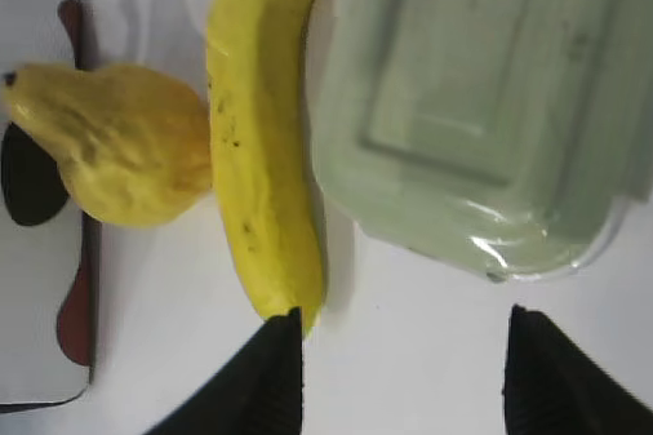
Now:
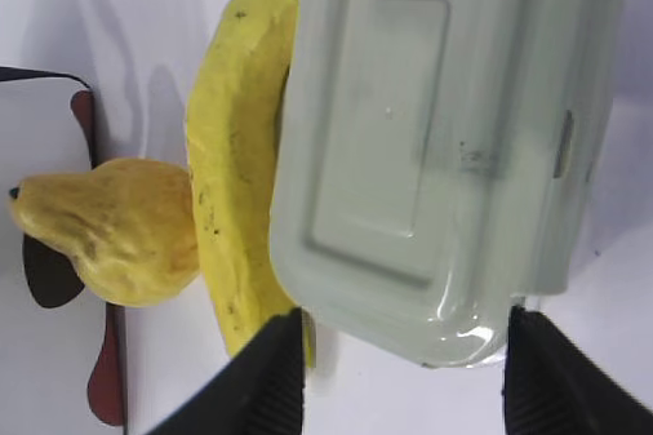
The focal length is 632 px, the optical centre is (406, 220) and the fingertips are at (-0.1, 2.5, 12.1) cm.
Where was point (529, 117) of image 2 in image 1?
[643, 2]
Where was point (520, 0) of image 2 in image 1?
out of view
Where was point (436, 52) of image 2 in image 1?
out of view
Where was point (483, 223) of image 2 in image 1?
[581, 116]
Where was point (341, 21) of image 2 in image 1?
out of view
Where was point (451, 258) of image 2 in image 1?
[539, 154]
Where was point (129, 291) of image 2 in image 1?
[126, 205]
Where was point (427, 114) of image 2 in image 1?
out of view
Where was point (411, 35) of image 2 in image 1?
out of view
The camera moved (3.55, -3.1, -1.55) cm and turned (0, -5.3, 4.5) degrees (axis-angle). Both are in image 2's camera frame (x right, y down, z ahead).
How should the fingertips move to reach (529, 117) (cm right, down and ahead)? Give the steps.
Same point in image 1: (643, 2)
Lens distortion: small
Without the rotation = (643, 2) rotated by (0, 5.3, -4.5) degrees = (693, -28)
Shift in x = 693 - 529 = 164 px
Pixels from centre = 693 - 406 = 287 px
Depth = (focal length × move right - pixels from centre × move ahead) / shift = (632 × 3.55 - 287 × (-1.55)) / 164 = (2243.6 - (-444.85)) / 164 = 2688.45 / 164 = 16.4 cm
Right of the camera = (x - centre x) × depth / focal length = (529 - 406) × 16.4 / 632 = 3.2 cm
Down from the camera = (y - centre y) × depth / focal length = (117 - 220) × 16.4 / 632 = -2.7 cm
Offset = (right, down, depth) - fingertips = (3.2, -2.7, 16.4) - (-0.1, 2.5, 12.1) = (3.3, -5.2, 4.3) cm
Between the fingers? no
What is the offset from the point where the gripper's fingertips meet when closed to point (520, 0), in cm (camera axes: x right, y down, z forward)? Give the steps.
Same point in image 1: out of view, so can't triangulate
Depth by eye ≈ 16.3 cm
Right of the camera = (x - centre x) × depth / focal length = (520 - 406) × 16.3 / 632 = 2.9 cm
Down from the camera = (y - centre y) × depth / focal length = (0 - 220) × 16.3 / 632 = -5.7 cm
Offset = (right, down, depth) - fingertips = (2.9, -5.7, 16.3) - (-0.1, 2.5, 12.1) = (3.0, -8.2, 4.2) cm
Between the fingers? no
